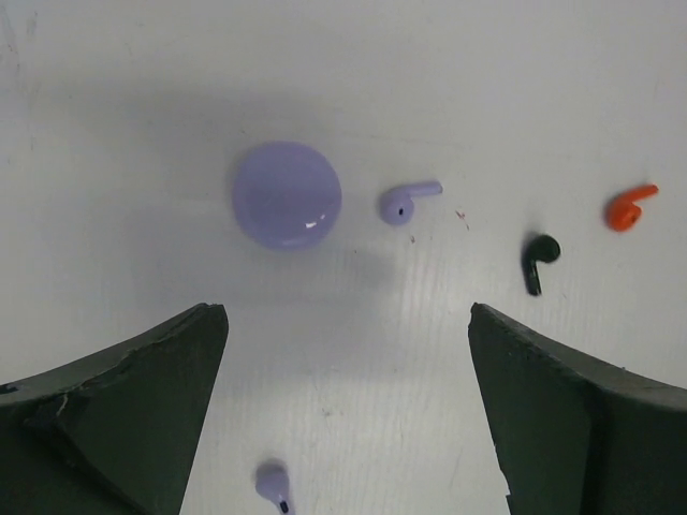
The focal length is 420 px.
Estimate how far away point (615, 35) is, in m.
0.216
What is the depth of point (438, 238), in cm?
21.3
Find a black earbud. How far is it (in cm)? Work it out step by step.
Position in the image: (542, 249)
Edges: (526, 285), (549, 236)
Apparent span = √((549 − 526)² + (285 − 236)²) = 54 px
Physical span ≈ 2.8 cm
Depth = focal length × physical span / apparent span = 420 × 2.8 / 54 = 21.8 cm
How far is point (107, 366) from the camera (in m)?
0.088
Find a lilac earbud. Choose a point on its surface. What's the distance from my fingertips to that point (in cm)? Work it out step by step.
Where the fingertips would meet: at (344, 312), depth ≈ 14.9 cm
Lilac earbud: at (397, 206), depth ≈ 19.6 cm
Forward = object depth − fingertip depth = 19.6 − 14.9 = 4.7 cm
Right of the fingertips ≈ 2.5 cm
Down from the fingertips ≈ -4.4 cm
Straight-line distance = √(forward² + right² + down²) = √(4.7² + 2.5² + (-4.4)²) = 6.9 cm
